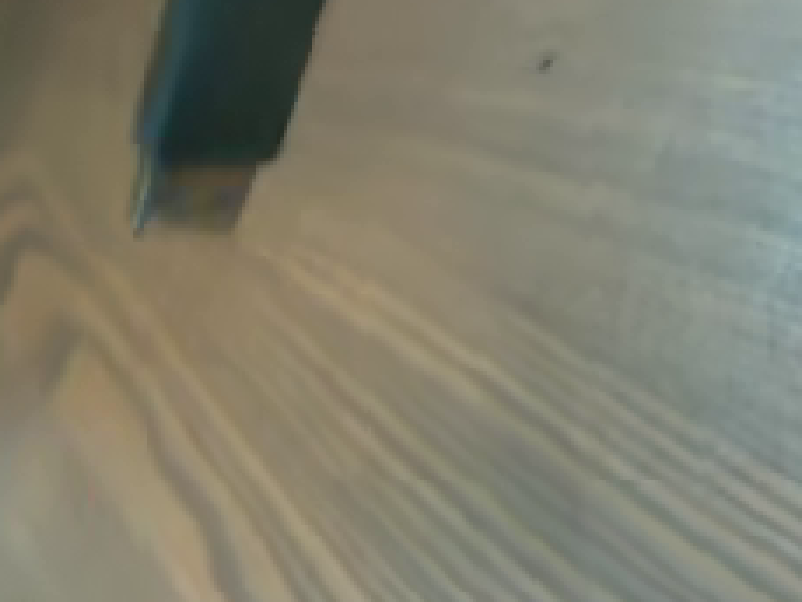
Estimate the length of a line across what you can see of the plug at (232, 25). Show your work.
Actual span ≈ 1.6 cm
Edges: (170, 7), (311, 50)
Span in the image = √((311 − 170)² + (50 − 7)²) = 147 px
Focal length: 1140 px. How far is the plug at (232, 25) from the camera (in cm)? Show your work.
Depth = focal length × actual span ÷ span in the image = 1140 × 1.6 ÷ 147 = 12.4 cm
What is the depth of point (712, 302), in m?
0.255
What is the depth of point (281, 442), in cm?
38.3
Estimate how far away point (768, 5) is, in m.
0.266
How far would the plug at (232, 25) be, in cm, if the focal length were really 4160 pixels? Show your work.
Depth = focal length × actual span ÷ span in the image = 4160 × 1.6 ÷ 147 = 45.3 cm
